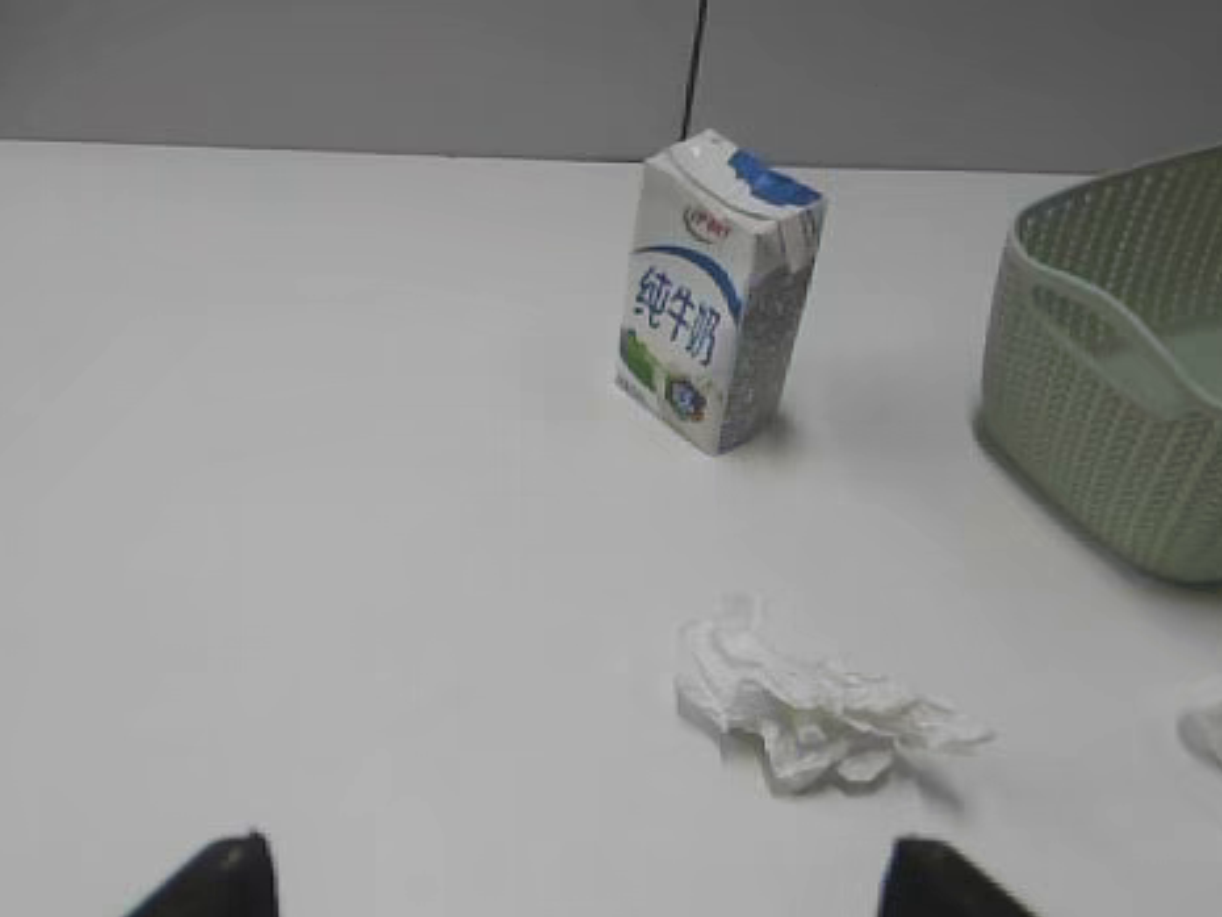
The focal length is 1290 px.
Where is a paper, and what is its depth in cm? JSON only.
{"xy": [826, 721], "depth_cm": 39.3}
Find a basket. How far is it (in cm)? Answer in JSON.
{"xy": [1170, 282], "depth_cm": 57.6}
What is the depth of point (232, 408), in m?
0.523
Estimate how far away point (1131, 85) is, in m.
0.682
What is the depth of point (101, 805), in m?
0.388
